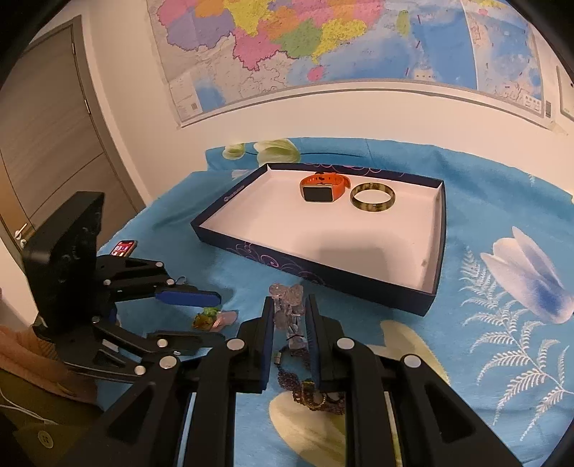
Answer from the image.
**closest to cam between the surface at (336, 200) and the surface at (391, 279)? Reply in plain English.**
It's the surface at (391, 279).

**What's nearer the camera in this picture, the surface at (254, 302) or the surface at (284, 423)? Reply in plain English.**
The surface at (284, 423) is closer.

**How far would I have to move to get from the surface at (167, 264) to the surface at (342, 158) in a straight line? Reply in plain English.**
The distance is about 34.1 centimetres.

